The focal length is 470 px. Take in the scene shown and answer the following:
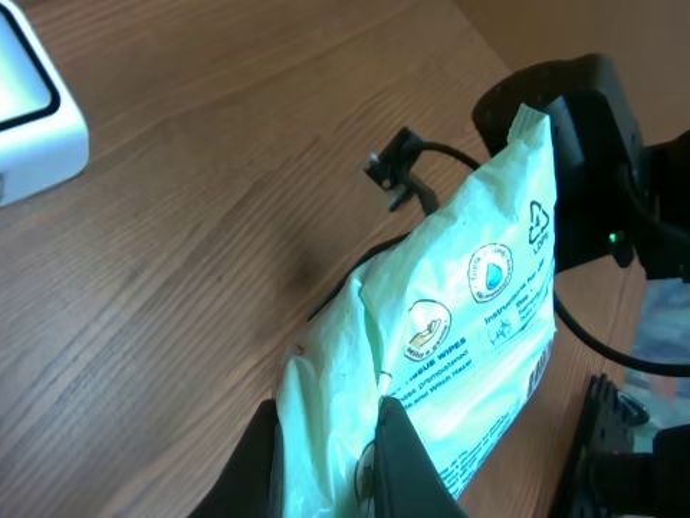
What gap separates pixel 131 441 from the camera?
0.336m

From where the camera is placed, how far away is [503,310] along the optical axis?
0.108 meters

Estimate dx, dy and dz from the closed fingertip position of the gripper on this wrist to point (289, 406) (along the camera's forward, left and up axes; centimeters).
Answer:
(-1.4, 0.4, 0.8)

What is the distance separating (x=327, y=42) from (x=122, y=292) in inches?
17.12

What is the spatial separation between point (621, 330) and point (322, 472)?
0.815 metres

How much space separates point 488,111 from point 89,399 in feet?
1.086

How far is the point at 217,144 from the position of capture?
472 mm

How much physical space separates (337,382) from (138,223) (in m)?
0.367

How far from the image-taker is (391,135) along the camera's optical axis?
62.5 cm

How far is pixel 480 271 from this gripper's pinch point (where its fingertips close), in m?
0.048

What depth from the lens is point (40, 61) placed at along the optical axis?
0.325m

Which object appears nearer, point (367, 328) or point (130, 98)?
point (367, 328)

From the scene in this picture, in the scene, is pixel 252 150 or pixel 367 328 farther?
pixel 252 150

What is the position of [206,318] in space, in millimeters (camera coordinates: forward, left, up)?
(400, 121, -52)

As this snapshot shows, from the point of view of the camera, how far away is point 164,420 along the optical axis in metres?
0.353

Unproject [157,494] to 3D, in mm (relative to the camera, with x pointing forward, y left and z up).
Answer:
(333, 138, -172)

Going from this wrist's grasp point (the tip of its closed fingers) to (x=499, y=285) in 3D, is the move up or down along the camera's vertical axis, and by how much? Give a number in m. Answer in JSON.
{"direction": "up", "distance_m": 0.028}

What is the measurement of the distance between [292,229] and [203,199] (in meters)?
0.095

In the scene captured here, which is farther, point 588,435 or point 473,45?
point 473,45

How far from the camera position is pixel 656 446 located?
472 mm

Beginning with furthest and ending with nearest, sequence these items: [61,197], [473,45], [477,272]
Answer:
1. [473,45]
2. [61,197]
3. [477,272]

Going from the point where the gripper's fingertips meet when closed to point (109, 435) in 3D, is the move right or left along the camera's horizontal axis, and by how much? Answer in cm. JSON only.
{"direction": "left", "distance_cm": 16.5}

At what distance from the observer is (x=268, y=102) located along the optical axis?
0.529 metres

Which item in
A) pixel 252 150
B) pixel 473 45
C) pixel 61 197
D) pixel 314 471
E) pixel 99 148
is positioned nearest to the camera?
pixel 314 471

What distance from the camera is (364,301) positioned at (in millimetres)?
93

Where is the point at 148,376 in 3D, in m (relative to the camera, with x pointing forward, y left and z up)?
(0.358, 0.155, -0.092)
